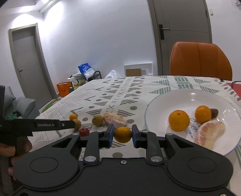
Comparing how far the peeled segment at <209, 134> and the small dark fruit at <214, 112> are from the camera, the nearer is the peeled segment.
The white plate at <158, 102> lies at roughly 9.7 inches from the camera.
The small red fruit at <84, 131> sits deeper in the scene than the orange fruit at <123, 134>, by 4.4 inches.
